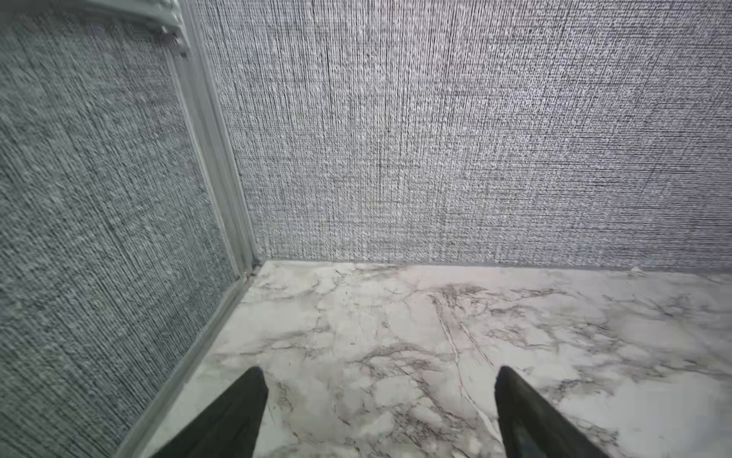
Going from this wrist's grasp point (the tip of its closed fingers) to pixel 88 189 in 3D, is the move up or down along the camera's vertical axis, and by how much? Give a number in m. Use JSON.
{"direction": "up", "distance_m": 0.098}

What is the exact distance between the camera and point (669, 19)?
36.3 centimetres

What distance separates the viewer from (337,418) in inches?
11.51

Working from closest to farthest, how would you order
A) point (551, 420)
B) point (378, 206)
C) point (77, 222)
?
point (551, 420), point (77, 222), point (378, 206)

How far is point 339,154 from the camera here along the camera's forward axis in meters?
0.47

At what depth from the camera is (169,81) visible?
0.38 m

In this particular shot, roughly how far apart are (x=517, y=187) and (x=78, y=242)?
2.084ft

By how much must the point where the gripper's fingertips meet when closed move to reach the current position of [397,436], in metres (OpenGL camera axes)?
(0.023, -0.154, -0.184)

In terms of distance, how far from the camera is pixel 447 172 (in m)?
0.48

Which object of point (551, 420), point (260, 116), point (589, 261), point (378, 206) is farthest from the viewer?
point (589, 261)

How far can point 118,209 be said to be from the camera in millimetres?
308

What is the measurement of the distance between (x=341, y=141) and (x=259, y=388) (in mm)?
425

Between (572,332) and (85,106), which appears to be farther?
(572,332)

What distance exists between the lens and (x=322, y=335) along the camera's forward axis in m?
0.38

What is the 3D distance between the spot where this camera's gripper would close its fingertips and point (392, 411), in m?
0.25

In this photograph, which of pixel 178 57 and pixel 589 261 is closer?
pixel 178 57

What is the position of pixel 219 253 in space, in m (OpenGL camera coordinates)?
(-0.309, -0.033, -0.499)

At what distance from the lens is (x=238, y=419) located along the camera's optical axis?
0.251 ft

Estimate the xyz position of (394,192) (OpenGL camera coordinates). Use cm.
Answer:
(3.6, 7.8, -50.4)

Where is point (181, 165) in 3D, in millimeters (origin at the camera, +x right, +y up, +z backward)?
(-309, 103, -402)

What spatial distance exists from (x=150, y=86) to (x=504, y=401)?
49.9cm

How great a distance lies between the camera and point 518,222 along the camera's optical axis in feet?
1.72

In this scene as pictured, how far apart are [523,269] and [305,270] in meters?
0.44

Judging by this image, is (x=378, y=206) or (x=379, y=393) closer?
(x=379, y=393)

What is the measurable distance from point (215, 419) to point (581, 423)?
1.262ft

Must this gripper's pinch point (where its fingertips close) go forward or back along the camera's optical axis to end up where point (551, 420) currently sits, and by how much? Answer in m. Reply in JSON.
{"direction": "back", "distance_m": 0.033}

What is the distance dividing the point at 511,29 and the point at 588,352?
0.45m
